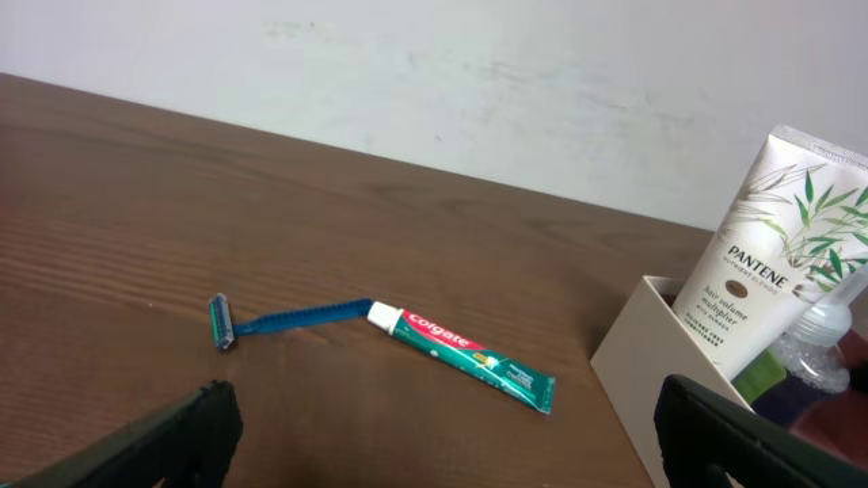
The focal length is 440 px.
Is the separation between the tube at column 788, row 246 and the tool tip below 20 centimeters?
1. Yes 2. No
2
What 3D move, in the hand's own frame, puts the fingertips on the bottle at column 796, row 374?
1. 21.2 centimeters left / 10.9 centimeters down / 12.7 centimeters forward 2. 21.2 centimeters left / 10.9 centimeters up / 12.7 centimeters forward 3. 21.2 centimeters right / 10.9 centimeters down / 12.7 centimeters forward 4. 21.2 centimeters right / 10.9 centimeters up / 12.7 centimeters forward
3
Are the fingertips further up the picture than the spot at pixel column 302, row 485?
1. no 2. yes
2
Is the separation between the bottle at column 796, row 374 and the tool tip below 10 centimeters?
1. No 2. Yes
1
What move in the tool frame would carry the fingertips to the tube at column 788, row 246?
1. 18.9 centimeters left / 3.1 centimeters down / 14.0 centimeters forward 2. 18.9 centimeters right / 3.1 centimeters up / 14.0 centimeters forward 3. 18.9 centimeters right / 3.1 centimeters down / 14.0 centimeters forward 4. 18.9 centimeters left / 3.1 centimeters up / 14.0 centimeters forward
3
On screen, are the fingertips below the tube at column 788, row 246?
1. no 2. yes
2
